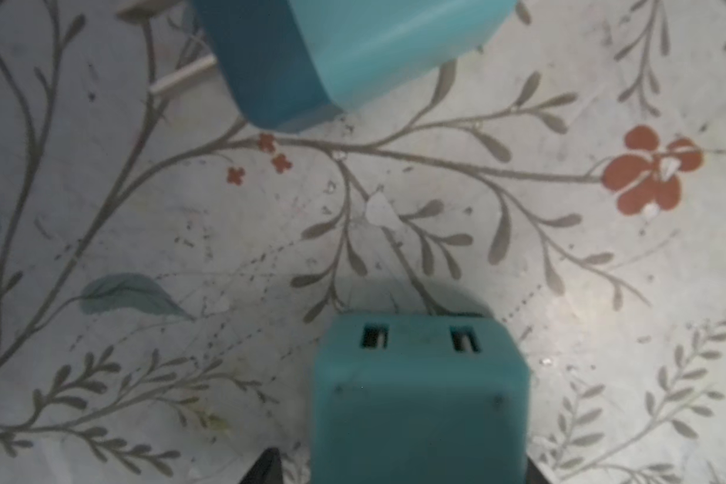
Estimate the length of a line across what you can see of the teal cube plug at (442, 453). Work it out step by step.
Actual size ≈ 3.9 cm
Edge pixels: (310, 448), (527, 457)
Size in the image = sqrt((527 - 310)^2 + (457 - 448)^2) = 217 px
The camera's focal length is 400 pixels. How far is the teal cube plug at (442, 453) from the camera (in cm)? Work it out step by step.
Depth = focal length * actual size / size in the image = 400 * 3.9 / 217 = 7.2 cm
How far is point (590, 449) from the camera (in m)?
0.098
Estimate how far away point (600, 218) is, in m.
0.086
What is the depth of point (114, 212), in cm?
9.1
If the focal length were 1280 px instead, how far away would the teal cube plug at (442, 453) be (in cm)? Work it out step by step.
Depth = focal length * actual size / size in the image = 1280 * 3.9 / 217 = 23.0 cm
